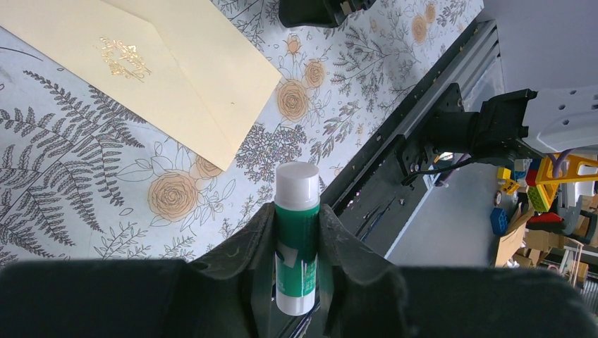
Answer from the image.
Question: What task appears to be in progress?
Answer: The gripper appears to be picking up or moving a glue stick.

Question: Please tell me the depth of the glue stick at (297, 246) as seen from the camera. Use mm. Digits only.
Answer: 130

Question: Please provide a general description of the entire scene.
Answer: A dark gripper holds a green and white tube above a surface covered in a pale fabric or sheet printed with ferns and tan flowers. A cream envelope with a gold design lies on the surface, and part of a black object is visible at the top edge. Beyond the surface's edge, the floor, a white object, cardboard boxes and colorful items can be seen in the background.

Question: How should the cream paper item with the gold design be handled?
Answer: It should be lifted gently by its edges to avoid creasing the paper or marring the gold design.

Question: What's the distance from my viewpoint to the spot at (232, 274)? Use mm. Digits only.
Answer: 61

Question: If I drew a straight line from the glue stick at (297, 246) to the spot at (25, 169), how long would it be? Use mm. Digits only.
Answer: 181

Question: What's the distance from my viewpoint to the spot at (60, 121)? Use mm. Digits only.
Answer: 194

